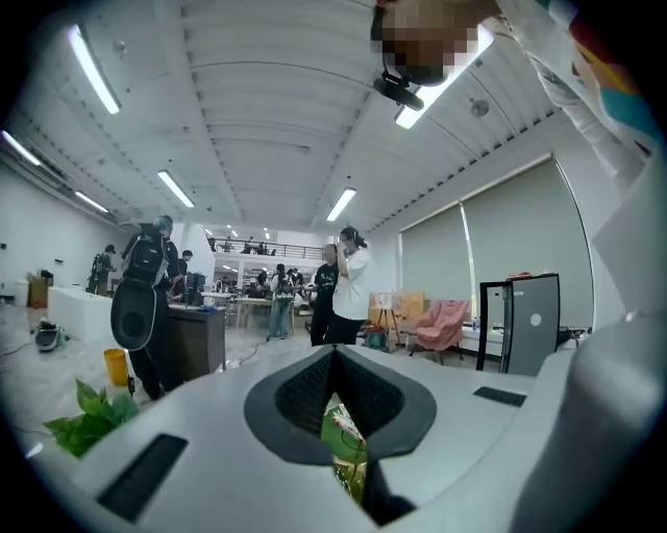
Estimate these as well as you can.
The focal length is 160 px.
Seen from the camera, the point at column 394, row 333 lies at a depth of 294 centimeters.
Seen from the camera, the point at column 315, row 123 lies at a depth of 145 centimeters.
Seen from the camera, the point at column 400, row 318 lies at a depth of 308 centimeters.
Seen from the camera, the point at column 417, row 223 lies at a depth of 317 centimeters.
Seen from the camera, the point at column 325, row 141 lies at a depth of 172 centimeters.
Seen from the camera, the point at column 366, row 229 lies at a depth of 465 centimeters.
